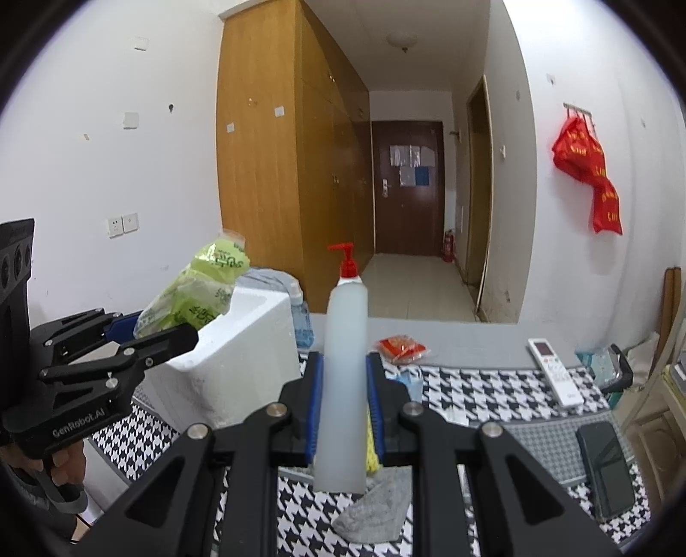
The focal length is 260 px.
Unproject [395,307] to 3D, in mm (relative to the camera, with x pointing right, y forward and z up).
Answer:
(462, 2295, -142)

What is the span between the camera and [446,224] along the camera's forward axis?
353.9 cm

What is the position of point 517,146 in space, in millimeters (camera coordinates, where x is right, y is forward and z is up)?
(993, 1084, 828)

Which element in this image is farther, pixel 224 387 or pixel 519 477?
pixel 224 387

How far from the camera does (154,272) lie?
43.31 inches

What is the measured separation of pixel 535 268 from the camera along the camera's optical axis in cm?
108.0

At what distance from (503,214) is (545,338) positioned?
1357 millimetres

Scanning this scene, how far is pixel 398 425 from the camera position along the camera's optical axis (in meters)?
0.075

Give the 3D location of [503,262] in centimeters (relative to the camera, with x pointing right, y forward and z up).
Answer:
(106.3, 150.5, 19.8)

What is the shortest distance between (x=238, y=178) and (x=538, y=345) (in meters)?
1.685

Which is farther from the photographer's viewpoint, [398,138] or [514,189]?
[398,138]

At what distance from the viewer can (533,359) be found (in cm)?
39.2

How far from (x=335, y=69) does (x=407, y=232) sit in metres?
2.526

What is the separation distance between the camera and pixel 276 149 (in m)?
1.321

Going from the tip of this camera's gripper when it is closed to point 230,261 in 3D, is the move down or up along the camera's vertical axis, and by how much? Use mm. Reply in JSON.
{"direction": "up", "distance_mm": 55}

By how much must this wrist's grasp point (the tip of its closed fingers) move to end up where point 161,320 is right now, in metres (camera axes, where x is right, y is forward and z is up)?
(-0.113, 0.004, 0.019)

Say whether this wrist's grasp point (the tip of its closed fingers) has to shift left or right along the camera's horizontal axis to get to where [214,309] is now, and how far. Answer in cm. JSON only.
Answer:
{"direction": "left", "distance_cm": 7.7}

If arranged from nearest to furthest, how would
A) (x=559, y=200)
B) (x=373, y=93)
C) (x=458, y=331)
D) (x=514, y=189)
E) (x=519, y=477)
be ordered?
(x=519, y=477), (x=458, y=331), (x=559, y=200), (x=514, y=189), (x=373, y=93)

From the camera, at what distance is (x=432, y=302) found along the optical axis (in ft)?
7.683

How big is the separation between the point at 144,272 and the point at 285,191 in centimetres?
90.1

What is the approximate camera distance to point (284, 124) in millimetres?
1248

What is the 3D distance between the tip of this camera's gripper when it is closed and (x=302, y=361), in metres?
0.343

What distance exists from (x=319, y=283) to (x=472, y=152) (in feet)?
6.629

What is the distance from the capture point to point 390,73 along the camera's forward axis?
2.382 m

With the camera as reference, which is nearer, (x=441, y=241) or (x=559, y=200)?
(x=559, y=200)

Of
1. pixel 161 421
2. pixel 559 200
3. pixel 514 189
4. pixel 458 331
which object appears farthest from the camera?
pixel 514 189
